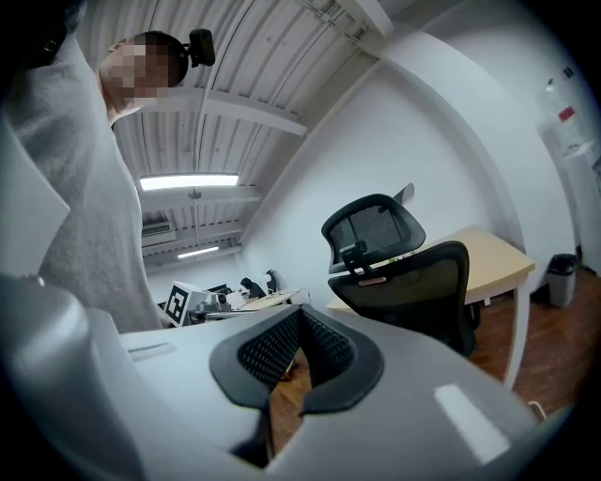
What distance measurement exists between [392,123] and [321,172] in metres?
1.00

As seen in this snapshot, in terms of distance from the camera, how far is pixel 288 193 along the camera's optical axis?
7.630ft

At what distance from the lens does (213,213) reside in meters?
3.14

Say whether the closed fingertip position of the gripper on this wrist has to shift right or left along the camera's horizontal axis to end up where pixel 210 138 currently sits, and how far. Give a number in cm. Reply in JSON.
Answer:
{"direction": "left", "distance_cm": 117.6}

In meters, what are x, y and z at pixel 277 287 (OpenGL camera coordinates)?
(-0.558, -1.254, -3.211)

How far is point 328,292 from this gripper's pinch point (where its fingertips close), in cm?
215.3

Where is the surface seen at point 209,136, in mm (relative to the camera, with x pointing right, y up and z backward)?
(-1179, 1272, -1427)

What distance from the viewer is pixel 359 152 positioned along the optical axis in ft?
4.45

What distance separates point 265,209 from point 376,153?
2.36 m

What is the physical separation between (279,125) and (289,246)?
1900 millimetres

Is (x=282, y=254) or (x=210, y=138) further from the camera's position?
(x=282, y=254)

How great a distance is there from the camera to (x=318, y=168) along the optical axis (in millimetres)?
1791

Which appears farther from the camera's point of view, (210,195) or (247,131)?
(210,195)

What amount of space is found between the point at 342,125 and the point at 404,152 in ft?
2.65

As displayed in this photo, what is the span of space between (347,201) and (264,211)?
1991mm

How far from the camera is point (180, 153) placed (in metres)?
1.40

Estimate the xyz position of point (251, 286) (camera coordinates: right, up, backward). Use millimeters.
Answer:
(-1028, -1054, -2739)

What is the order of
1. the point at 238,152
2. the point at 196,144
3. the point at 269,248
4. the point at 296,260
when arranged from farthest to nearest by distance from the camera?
the point at 269,248 > the point at 296,260 > the point at 238,152 > the point at 196,144

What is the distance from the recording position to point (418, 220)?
1.07m

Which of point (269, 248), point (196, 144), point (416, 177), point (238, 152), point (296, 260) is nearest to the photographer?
point (416, 177)

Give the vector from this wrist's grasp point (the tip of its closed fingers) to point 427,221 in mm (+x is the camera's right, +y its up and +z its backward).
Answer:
(1130, 175, -902)

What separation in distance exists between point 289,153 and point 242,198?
1235mm

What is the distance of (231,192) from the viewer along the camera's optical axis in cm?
245.4

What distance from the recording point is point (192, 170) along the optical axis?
5.776 feet

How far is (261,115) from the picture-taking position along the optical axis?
1.24m

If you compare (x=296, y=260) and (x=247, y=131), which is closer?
(x=247, y=131)

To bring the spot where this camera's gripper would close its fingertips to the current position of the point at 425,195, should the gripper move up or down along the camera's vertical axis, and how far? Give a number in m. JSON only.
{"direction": "up", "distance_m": 0.396}
